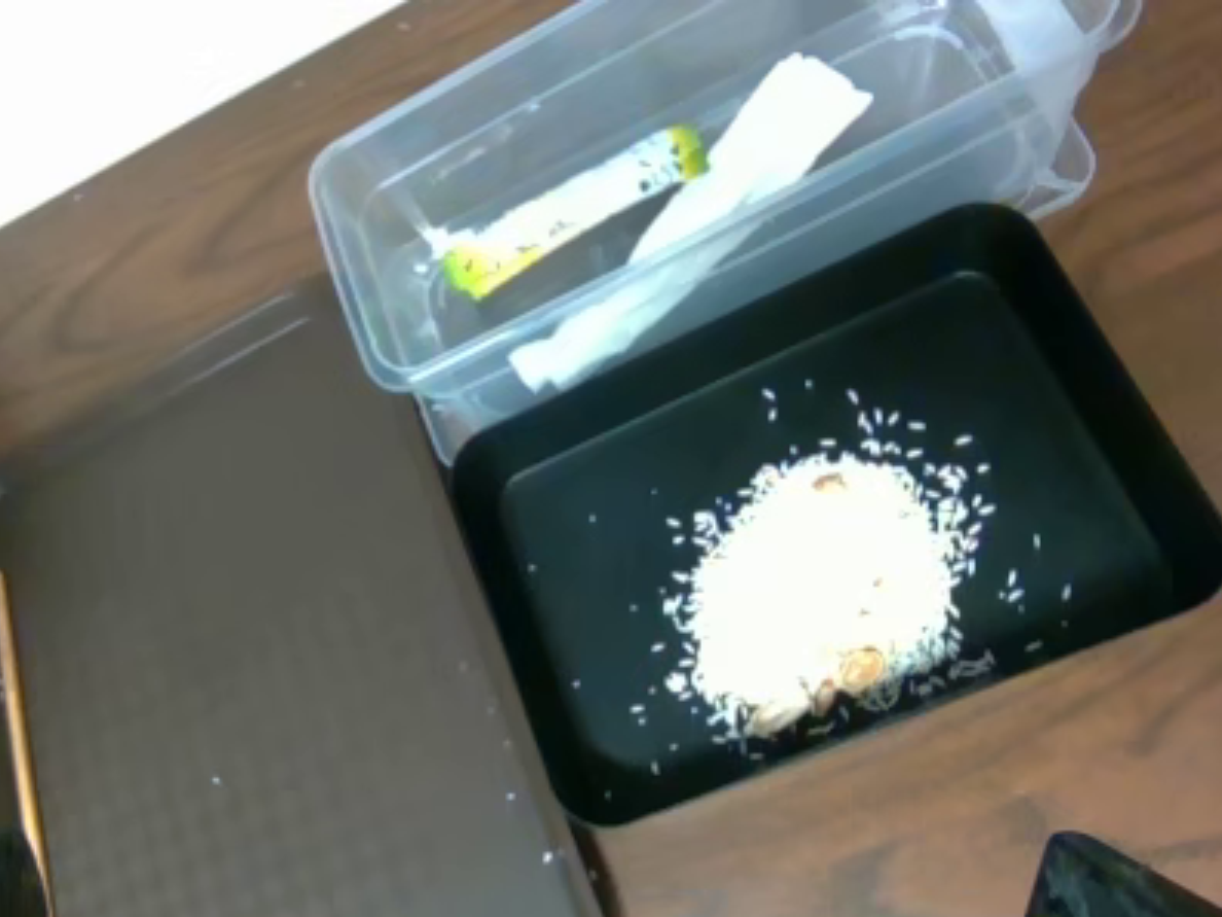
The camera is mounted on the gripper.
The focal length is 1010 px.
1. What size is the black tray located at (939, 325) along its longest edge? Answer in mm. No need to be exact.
about 280 mm
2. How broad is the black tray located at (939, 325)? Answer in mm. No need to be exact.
about 190 mm
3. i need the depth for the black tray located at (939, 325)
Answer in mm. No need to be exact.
about 445 mm
